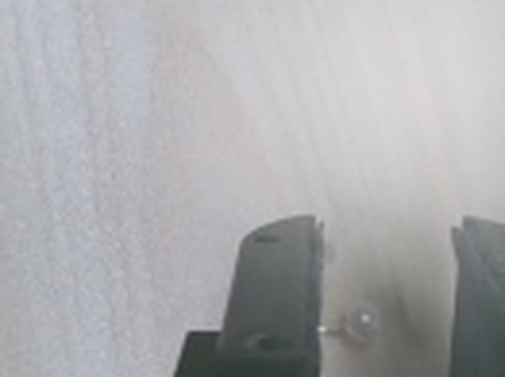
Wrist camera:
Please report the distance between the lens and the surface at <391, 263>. 11.9 cm.
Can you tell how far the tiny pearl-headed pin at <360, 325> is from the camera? 11.9 cm.
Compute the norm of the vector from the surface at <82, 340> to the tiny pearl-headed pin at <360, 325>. 4.1 cm.
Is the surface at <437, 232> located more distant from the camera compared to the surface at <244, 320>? Yes.
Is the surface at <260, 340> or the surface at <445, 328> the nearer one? The surface at <260, 340>.
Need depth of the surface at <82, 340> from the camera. 12.4 cm.
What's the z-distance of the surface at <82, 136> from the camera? 12.5 cm.
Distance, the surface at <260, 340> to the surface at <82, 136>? 6.1 cm.
